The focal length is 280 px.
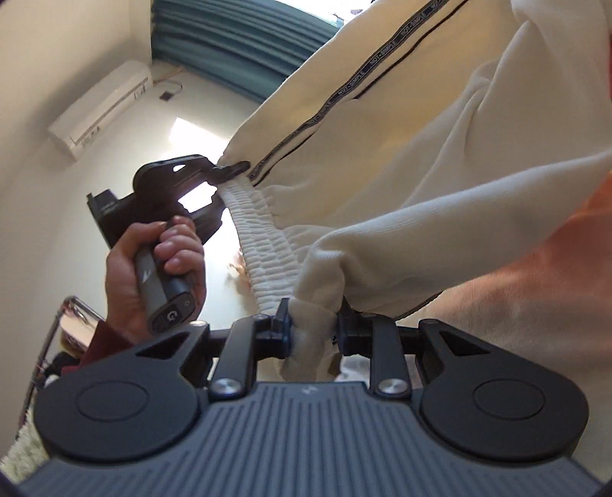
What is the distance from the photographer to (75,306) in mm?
988

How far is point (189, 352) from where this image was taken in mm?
69

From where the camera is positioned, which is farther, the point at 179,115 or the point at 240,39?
the point at 179,115

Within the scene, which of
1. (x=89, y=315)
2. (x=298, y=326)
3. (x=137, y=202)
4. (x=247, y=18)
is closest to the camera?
(x=298, y=326)

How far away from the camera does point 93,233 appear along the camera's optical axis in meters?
1.20

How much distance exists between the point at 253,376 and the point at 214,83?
7.409 feet

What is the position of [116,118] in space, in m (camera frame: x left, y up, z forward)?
(1.334, 0.809, 1.469)

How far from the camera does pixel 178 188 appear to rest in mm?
242

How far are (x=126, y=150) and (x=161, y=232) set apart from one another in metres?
1.69

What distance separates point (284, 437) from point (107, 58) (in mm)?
2324

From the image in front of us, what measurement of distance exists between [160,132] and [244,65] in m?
0.72

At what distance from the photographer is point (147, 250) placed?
0.20m

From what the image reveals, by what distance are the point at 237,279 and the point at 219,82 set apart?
4.765 ft

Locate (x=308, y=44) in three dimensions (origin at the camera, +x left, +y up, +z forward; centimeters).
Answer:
(2.5, 111.8, 137.9)

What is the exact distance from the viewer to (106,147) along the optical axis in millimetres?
1390

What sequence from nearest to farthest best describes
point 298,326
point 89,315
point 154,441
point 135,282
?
point 154,441
point 298,326
point 135,282
point 89,315

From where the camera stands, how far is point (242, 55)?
1.58 meters

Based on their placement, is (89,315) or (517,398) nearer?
(517,398)

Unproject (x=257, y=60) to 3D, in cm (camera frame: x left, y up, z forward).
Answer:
(36.4, 115.7, 158.6)

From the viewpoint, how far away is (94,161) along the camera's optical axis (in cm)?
132.4

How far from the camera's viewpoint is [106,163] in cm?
135.8

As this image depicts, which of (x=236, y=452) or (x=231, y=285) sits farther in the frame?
(x=231, y=285)

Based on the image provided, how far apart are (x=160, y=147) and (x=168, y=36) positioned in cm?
98.5
